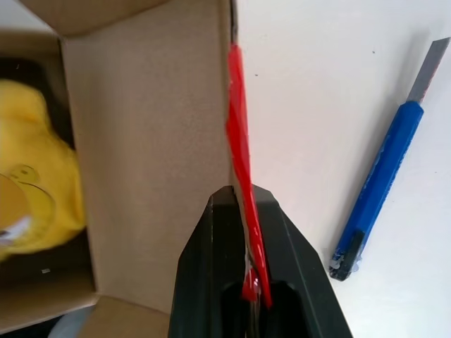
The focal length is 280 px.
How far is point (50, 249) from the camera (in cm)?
15.5
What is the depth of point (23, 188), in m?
0.143
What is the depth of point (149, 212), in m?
0.130
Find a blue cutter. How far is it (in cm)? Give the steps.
Position in the image: (383, 189)
Edges: (337, 280), (439, 39)
Apparent size = √((439 − 337)² + (280 − 39)²) = 262 px
Physical size ≈ 17.5 cm
Distance = focal length × physical size ÷ apparent size = 280 × 17.5 ÷ 262 = 18.7 cm
